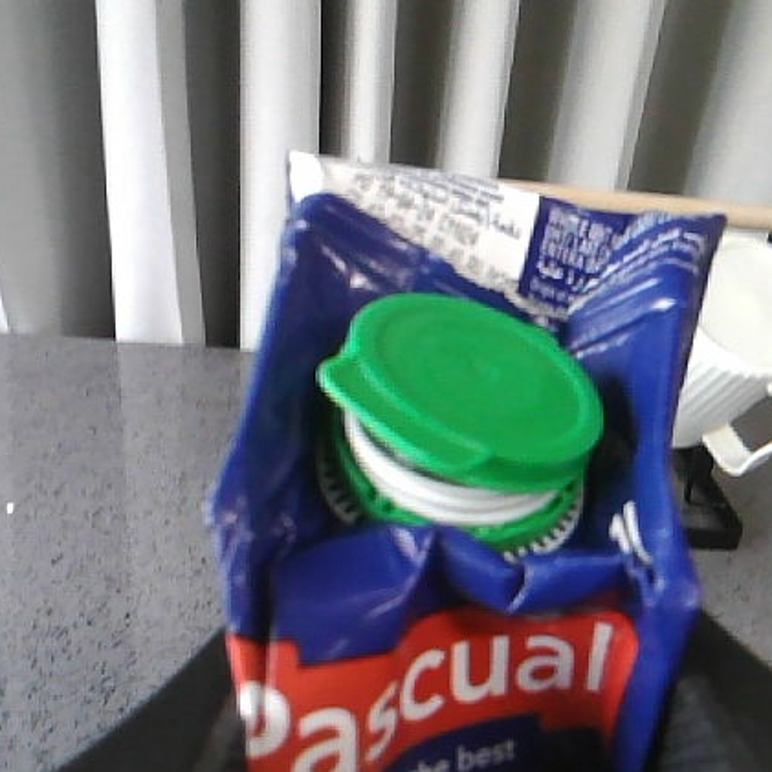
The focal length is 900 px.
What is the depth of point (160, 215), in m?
0.572
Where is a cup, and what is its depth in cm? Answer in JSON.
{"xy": [758, 330], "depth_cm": 40.8}
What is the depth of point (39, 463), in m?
0.484
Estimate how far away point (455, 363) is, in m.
0.088
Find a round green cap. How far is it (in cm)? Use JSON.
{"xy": [472, 393], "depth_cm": 8.5}
